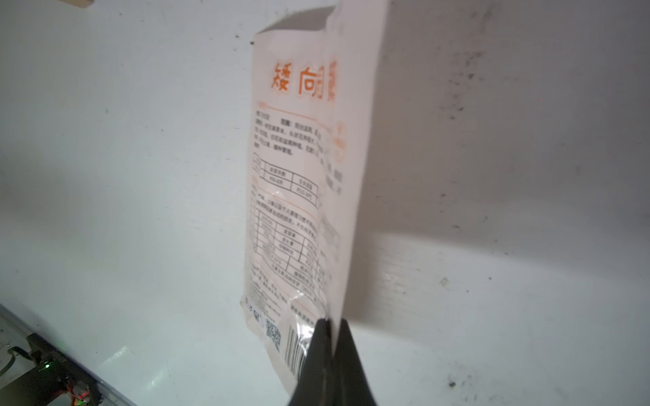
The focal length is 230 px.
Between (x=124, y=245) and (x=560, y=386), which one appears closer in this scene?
(x=560, y=386)

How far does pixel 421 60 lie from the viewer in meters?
0.093

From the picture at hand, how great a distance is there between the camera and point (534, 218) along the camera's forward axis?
9.4cm

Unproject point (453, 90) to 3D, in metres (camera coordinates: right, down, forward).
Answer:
(0.051, -0.042, 0.092)

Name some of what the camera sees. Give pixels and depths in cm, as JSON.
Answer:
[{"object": "white seed bag", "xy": [298, 175], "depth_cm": 12.4}]

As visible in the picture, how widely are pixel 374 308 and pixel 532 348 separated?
75 mm

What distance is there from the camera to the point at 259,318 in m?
0.163

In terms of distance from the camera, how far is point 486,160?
0.095m

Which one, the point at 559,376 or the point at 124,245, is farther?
the point at 124,245

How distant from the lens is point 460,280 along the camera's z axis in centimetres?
11.2

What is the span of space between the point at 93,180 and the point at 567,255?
337 mm

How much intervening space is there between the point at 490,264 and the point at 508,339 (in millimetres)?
39

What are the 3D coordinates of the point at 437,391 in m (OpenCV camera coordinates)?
(0.066, 0.106, 0.137)

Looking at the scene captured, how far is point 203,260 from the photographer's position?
0.182 metres

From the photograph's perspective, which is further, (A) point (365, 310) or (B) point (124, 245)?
(B) point (124, 245)

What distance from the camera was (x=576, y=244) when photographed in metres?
0.092

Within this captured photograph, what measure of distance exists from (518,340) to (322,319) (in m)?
0.098

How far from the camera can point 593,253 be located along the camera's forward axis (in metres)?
0.090
